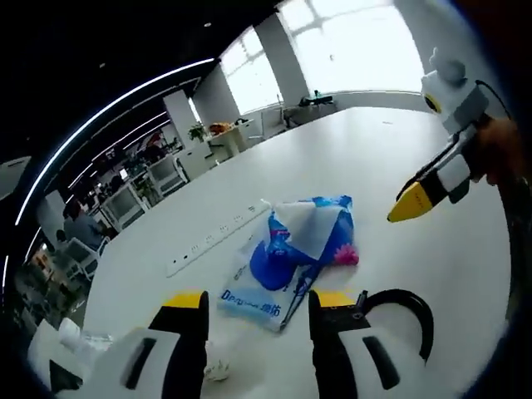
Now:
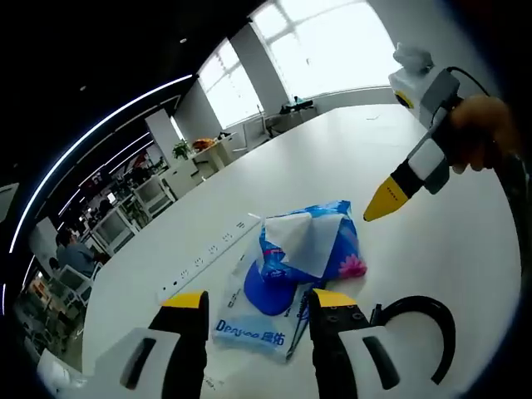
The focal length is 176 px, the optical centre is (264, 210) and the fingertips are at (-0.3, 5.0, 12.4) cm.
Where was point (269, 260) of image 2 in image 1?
[274, 239]
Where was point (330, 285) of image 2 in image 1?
[325, 269]
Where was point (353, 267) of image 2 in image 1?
[347, 255]
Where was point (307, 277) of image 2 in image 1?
[306, 258]
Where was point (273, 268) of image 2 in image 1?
[277, 247]
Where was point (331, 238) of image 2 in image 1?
[329, 227]
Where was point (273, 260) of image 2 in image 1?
[279, 240]
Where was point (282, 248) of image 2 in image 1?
[288, 229]
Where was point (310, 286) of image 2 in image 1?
[308, 268]
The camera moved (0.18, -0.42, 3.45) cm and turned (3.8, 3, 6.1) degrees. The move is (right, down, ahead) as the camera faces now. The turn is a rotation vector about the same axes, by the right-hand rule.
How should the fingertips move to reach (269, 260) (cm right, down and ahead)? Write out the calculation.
Match in image 1: (274, 239)
Lens distortion: small
With the camera's turn undone = (274, 239) rotated by (-3.8, -3, -6.1) degrees = (269, 250)
Disparity in y = 250 - 260 = -10 px
Pixels from centre = 250 - 210 = 40 px
Depth = (focal length * move down - pixels from centre * move ahead) / disparity = (176 * (-0.42) - 40 * 3.45) / (-10) = (-73.92 - 138) / (-10) = -211.92 / (-10) = 21.2 cm
Right of the camera = (x - centre x) * depth / focal length = (269 - 264) * 21.2 / 176 = 0.6 cm
Down from the camera = (y - centre y) * depth / focal length = (260 - 210) * 21.2 / 176 = 6.0 cm
Offset = (right, down, depth) - fingertips = (0.6, 6.0, 21.2) - (-0.3, 5.0, 12.4) = (0.9, 1.0, 8.8) cm
If I closed now, would that point be between the fingertips? no
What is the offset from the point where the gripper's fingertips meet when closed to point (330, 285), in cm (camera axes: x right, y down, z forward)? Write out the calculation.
Match in image 1: (325, 269)
Lens distortion: too large to triangulate
Estimated depth: about 20.5 cm
Right of the camera: about 8.7 cm
Down from the camera: about 9.8 cm
Offset = (right, down, depth) - fingertips = (8.7, 9.8, 20.5) - (-0.3, 5.0, 12.4) = (9.0, 4.8, 8.1) cm
If I closed now, would that point be between the fingertips? no
